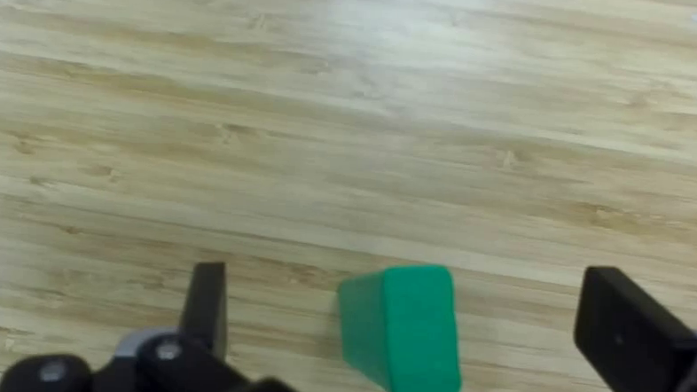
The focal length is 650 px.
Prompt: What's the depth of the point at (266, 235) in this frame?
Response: About 234 millimetres from the camera.

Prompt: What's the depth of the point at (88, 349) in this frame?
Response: About 222 millimetres from the camera.

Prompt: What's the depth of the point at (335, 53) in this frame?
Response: About 247 millimetres from the camera.

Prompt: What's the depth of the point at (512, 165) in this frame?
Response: About 248 millimetres from the camera.

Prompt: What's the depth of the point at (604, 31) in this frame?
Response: About 261 millimetres from the camera.

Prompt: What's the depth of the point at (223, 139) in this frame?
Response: About 238 millimetres from the camera.

